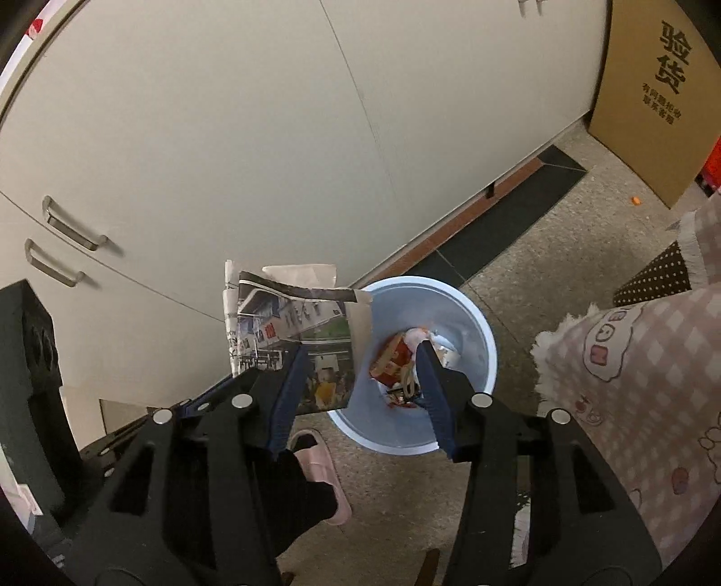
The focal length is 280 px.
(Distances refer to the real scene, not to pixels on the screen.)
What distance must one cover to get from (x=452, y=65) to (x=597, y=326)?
38.3 centimetres

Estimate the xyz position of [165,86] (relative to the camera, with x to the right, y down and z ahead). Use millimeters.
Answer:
(-180, -175, 160)

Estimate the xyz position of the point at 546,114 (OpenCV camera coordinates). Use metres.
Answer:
(0.490, -0.432, 0.518)

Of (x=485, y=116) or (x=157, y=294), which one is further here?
(x=485, y=116)

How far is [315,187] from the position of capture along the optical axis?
369 millimetres

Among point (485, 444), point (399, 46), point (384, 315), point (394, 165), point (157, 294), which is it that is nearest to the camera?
point (485, 444)

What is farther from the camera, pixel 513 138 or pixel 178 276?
pixel 513 138

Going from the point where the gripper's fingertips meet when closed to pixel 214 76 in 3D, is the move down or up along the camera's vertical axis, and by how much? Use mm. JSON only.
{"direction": "up", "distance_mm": 226}

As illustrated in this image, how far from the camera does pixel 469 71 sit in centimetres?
32.4

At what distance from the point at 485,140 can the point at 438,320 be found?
1.243 ft

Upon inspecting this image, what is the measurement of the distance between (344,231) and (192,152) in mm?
292

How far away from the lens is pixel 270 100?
23.8 centimetres

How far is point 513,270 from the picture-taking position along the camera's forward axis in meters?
0.609

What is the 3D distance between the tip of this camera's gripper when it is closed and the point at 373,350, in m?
0.453

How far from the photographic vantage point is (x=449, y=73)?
0.316 m

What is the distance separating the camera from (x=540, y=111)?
19.47 inches

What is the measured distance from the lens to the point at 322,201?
39.6 centimetres

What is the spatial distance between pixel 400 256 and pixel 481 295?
21.4 cm

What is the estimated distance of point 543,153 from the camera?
0.699m

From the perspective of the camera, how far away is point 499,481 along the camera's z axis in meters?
0.045

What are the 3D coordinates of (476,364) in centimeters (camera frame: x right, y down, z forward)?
(17.9, 13.6, 39.5)

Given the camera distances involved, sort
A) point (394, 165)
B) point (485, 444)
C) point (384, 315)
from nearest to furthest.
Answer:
point (485, 444) < point (394, 165) < point (384, 315)

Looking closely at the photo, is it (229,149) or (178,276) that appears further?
(178,276)

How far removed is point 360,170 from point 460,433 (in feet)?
1.250

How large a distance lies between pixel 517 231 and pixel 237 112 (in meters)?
0.676

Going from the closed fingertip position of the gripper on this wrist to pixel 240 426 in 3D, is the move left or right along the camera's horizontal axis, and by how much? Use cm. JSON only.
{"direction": "left", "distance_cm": 3.6}

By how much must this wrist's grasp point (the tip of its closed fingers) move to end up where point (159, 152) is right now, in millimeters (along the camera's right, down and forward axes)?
(-206, -163, 76)
